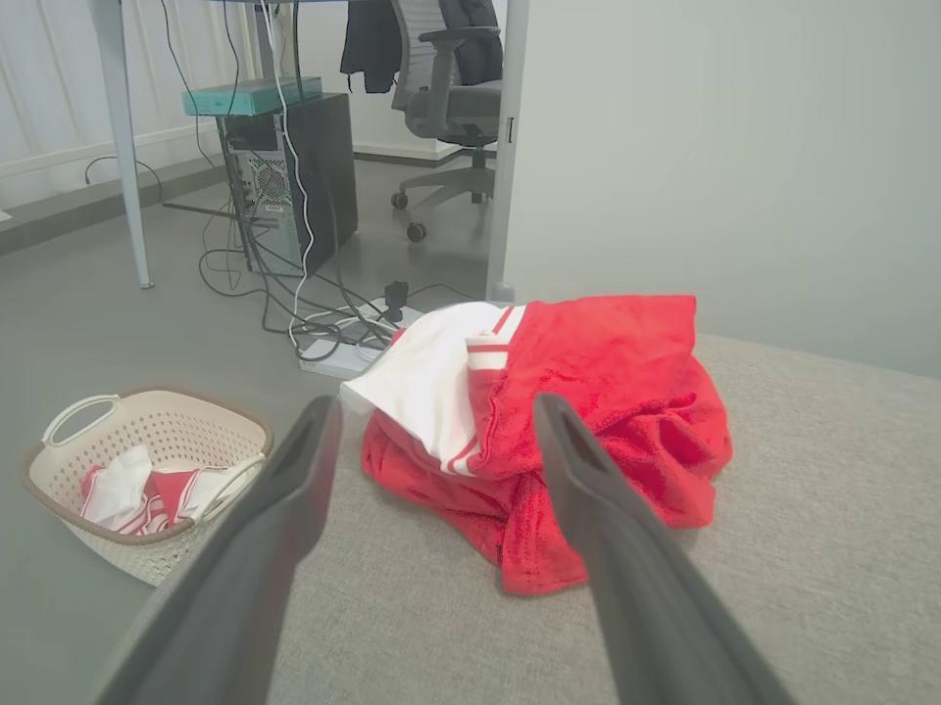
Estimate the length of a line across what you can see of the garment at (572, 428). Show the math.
True size: about 19.5 cm
Endpoints: (377, 483), (714, 389)
Apparent size = sqrt((714 - 377)^2 + (483 - 389)^2) = 350 px
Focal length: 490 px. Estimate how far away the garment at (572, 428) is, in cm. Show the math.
Depth = focal length * true size / apparent size = 490 * 19.5 / 350 = 27.3 cm
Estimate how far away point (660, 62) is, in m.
0.560
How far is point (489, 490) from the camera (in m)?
0.238
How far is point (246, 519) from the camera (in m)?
0.073
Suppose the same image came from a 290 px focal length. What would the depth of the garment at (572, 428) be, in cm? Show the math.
Depth = focal length * true size / apparent size = 290 * 19.5 / 350 = 16.2 cm
